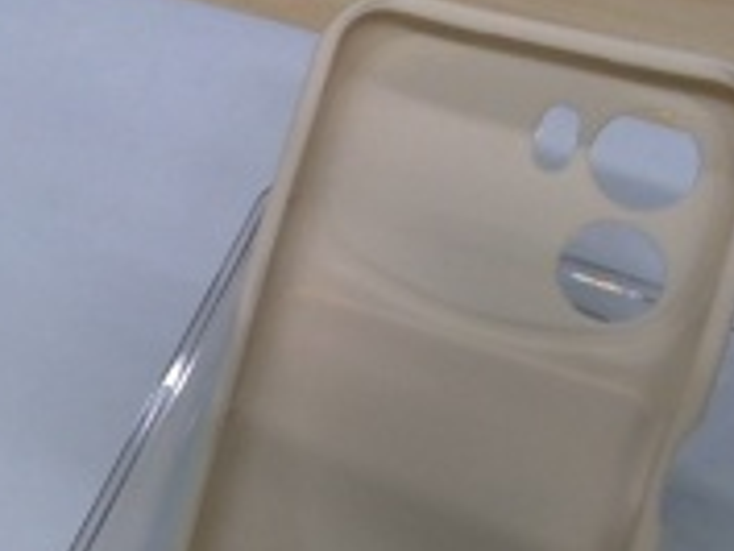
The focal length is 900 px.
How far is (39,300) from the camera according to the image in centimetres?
24.5

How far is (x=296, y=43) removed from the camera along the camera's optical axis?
29.5 centimetres

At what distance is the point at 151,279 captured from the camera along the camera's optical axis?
250mm

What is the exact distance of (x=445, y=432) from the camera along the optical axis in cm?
17.7

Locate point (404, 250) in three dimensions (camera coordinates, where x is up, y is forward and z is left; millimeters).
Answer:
(5, 178, -7)

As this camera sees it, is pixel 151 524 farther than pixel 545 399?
Yes

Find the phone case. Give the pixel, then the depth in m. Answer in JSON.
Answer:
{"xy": [449, 428], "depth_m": 0.177}

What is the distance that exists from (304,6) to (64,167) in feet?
0.373

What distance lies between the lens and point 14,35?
0.967 feet

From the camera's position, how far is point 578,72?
17.4 centimetres

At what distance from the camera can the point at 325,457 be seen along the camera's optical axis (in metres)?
0.178

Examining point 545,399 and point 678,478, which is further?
point 678,478

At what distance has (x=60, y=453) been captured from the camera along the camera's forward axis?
0.225 meters

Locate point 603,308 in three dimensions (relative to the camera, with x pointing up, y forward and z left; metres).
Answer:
(-0.006, 0.178, -0.043)

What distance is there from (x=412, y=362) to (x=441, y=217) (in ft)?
0.093

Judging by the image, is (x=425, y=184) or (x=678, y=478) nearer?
(x=425, y=184)

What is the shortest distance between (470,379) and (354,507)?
1.31 inches

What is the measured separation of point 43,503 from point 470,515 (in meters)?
0.108
